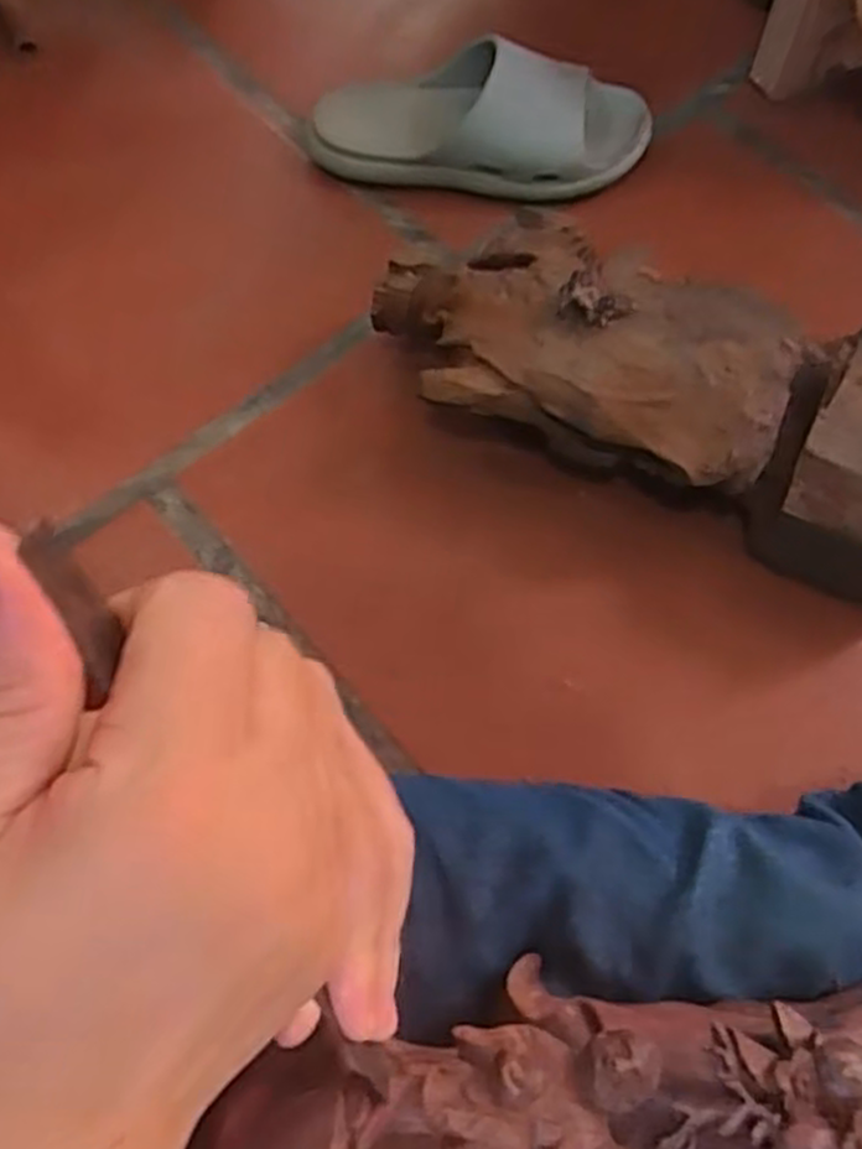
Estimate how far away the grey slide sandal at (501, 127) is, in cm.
68.2
